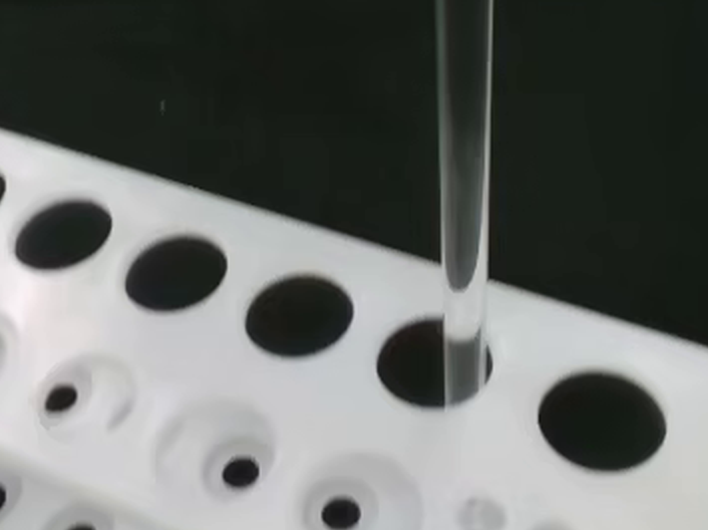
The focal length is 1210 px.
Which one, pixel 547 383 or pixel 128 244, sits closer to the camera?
pixel 547 383

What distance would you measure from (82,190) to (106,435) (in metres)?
0.063

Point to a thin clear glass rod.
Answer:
(463, 50)

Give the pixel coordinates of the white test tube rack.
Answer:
(146,371)

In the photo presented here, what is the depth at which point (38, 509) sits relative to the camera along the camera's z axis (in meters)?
0.312

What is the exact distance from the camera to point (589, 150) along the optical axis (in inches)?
14.83

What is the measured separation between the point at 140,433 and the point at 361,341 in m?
0.045

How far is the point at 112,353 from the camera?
9.32 inches

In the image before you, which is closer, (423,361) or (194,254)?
(423,361)

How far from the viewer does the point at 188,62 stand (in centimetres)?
41.7

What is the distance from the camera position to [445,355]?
228 mm

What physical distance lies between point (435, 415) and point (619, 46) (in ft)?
0.718

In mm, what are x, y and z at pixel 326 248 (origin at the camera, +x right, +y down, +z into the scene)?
(-6, -3, 248)

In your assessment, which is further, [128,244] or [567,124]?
[567,124]

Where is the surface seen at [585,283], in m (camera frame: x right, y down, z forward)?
(0.065, 0.005, 0.347)

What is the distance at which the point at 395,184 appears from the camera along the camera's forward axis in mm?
375

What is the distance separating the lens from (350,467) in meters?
0.220

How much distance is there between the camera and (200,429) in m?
0.229
